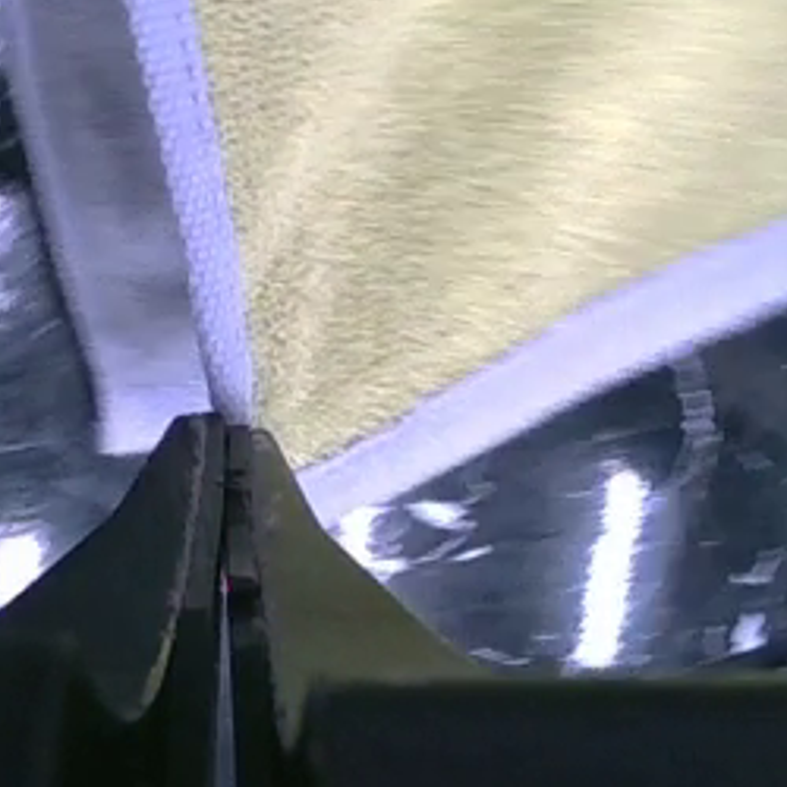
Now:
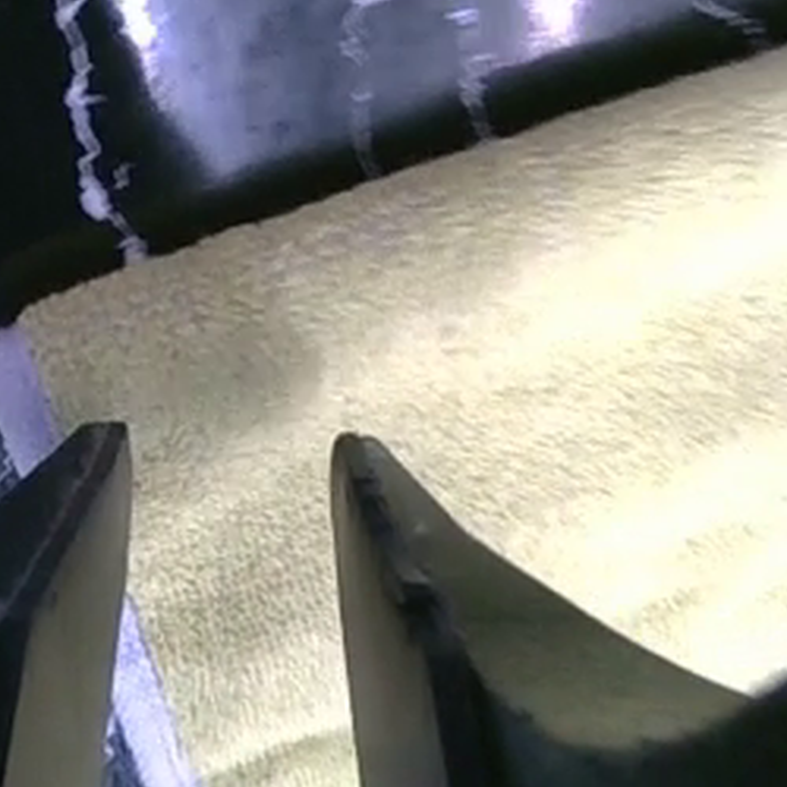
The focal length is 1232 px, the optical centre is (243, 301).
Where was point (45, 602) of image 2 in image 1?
on the gripper
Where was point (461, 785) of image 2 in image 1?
on the gripper
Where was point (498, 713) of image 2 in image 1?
on the gripper
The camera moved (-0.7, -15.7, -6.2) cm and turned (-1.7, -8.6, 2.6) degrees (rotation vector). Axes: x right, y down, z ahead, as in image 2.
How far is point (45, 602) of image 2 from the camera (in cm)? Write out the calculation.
Match in image 1: it moves with the camera, so can't triangulate
Depth: about 9.3 cm
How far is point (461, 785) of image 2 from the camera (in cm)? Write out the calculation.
Match in image 1: it moves with the camera, so can't triangulate
Depth: about 6.7 cm
